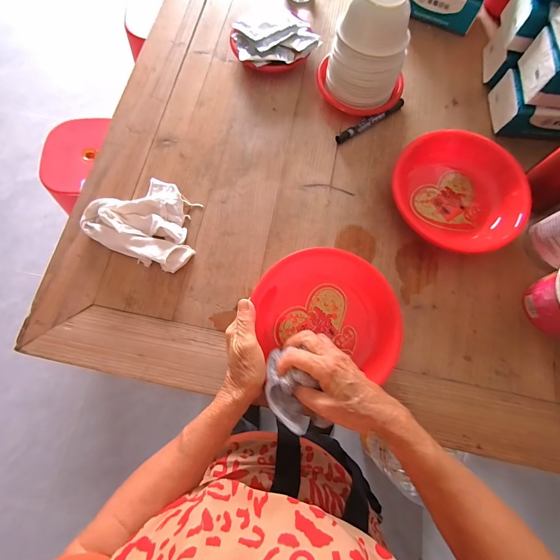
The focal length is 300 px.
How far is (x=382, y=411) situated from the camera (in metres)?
0.280

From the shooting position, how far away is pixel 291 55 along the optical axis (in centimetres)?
49.8

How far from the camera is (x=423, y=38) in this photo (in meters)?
0.576

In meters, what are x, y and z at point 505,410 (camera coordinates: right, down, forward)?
(0.294, 0.169, 0.385)

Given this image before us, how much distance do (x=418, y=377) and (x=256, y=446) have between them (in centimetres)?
23.6

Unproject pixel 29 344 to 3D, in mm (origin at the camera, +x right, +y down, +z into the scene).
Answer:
(-337, 87, 398)

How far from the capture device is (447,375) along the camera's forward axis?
1.306 feet

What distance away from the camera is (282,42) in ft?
1.616

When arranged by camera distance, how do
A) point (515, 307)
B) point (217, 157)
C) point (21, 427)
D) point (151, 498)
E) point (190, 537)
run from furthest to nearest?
point (21, 427), point (217, 157), point (515, 307), point (151, 498), point (190, 537)

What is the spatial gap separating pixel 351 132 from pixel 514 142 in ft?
1.003

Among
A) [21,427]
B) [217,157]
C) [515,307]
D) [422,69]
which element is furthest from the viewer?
[21,427]

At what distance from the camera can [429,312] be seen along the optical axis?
0.414m

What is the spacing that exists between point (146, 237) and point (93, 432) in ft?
3.395

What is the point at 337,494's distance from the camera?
35.6 centimetres

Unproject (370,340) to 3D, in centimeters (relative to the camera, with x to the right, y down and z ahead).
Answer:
(11.9, 7.9, 38.7)

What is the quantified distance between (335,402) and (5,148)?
189.0 centimetres

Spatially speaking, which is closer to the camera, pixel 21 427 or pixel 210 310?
pixel 210 310

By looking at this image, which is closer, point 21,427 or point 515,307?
point 515,307

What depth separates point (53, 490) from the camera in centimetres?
103.1

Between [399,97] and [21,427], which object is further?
[21,427]

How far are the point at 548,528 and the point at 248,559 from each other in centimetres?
76.5

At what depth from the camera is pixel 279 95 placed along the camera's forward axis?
517mm

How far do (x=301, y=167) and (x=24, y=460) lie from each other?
4.580 ft
